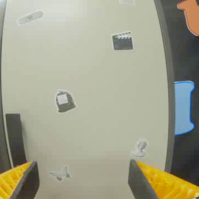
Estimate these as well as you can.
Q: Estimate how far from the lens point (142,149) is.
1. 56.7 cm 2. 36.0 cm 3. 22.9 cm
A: 2. 36.0 cm
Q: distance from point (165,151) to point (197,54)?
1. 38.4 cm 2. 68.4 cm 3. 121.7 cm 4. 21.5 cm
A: 2. 68.4 cm
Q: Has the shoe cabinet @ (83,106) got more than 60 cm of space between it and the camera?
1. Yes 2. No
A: 2. No
